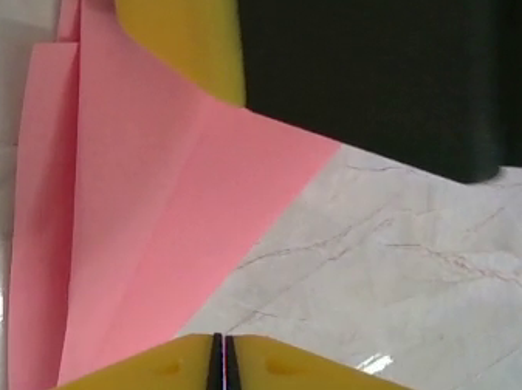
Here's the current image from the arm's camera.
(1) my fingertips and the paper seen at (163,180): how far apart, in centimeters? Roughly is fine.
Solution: 5cm
